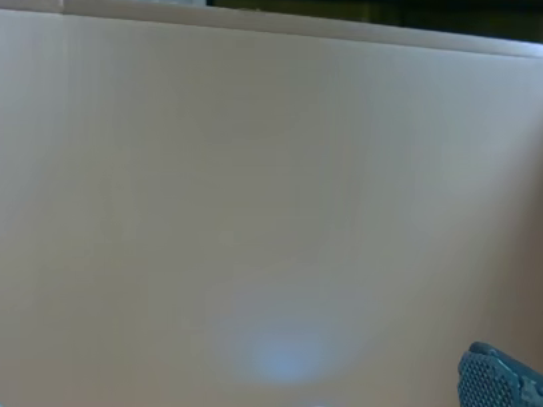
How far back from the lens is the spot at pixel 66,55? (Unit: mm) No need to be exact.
650mm
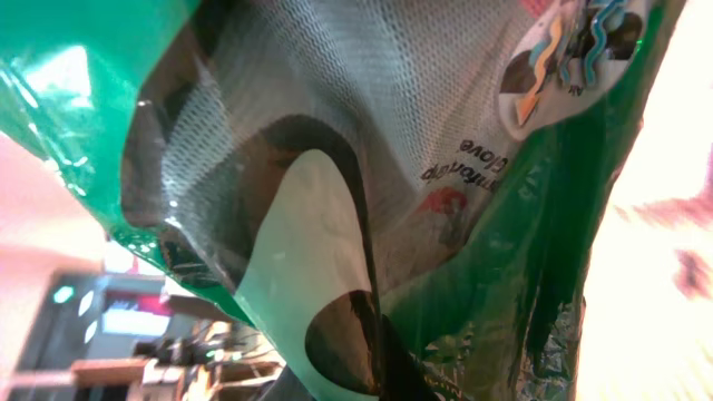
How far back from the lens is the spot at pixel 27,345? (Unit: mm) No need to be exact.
2044mm
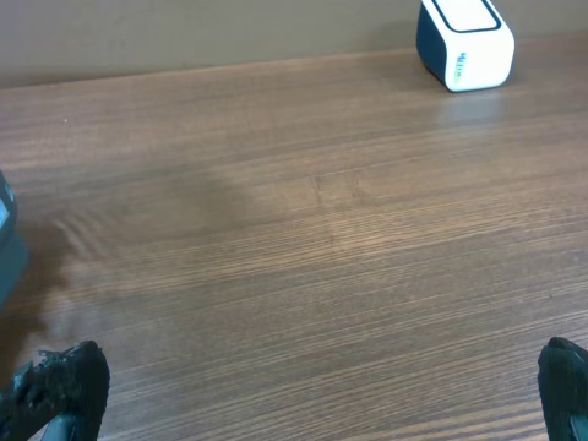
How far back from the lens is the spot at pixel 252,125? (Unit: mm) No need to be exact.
441mm
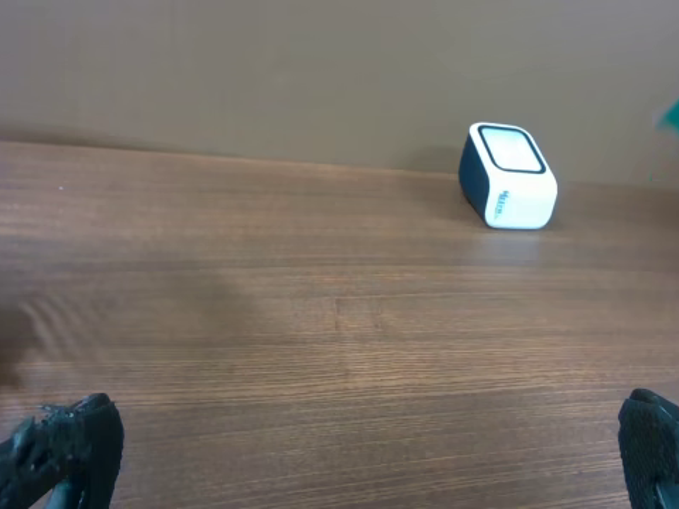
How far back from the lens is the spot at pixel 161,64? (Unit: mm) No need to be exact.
534mm
